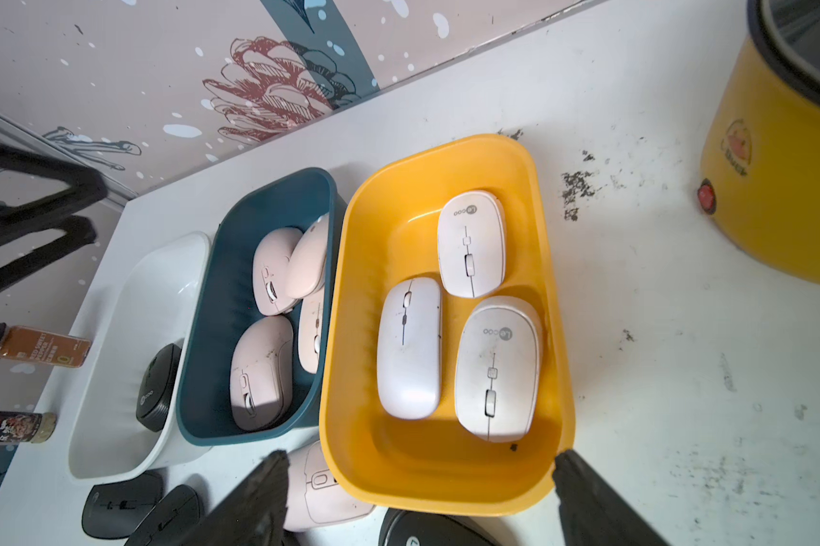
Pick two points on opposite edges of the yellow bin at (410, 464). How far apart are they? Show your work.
Real size ~ 24.6 cm
Edge pixels: (412, 156), (459, 514)
Apparent size = sqrt((459 - 412)**2 + (514 - 156)**2) = 361 px
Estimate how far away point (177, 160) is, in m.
0.628
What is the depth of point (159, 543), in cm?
29.1
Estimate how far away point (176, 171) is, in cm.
65.1
